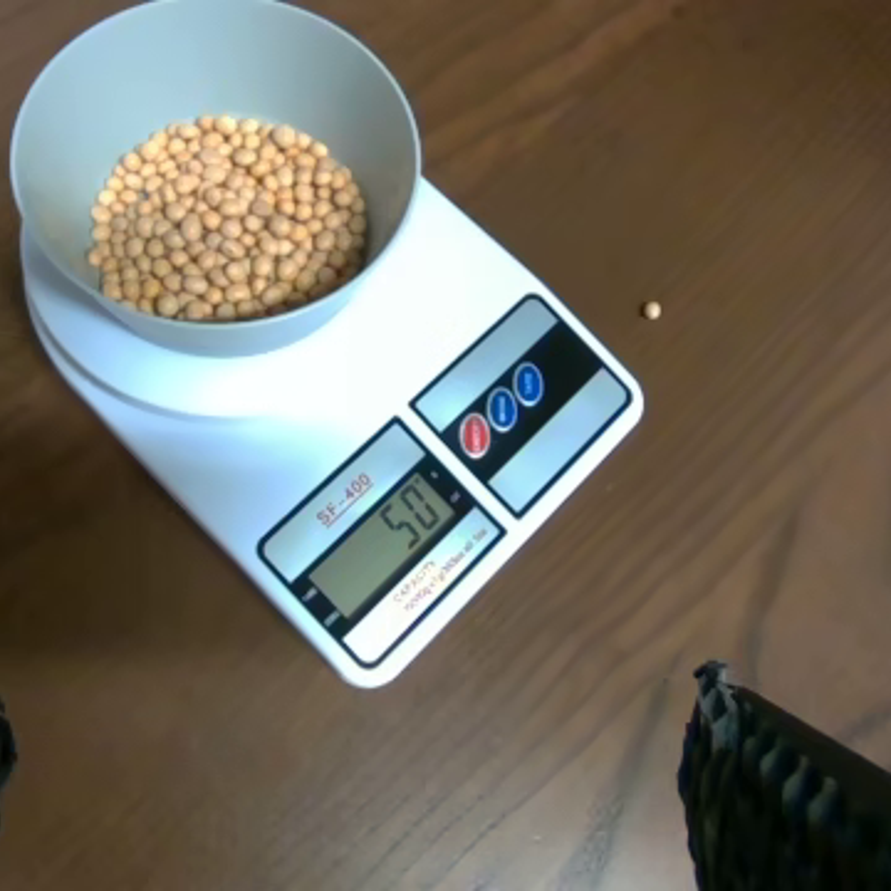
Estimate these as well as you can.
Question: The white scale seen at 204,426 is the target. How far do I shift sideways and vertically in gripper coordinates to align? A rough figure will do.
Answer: 0.05 m left; 0.04 m down

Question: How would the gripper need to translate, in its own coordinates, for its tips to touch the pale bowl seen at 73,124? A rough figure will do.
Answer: 0.09 m left; 0.05 m up; 0.20 m forward

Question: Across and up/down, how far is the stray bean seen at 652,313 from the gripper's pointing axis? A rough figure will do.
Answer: 0.12 m right; 0.02 m down

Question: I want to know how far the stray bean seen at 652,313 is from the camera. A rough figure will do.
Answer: 0.33 m

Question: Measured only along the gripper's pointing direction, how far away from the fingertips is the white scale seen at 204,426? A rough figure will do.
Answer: 0.18 m

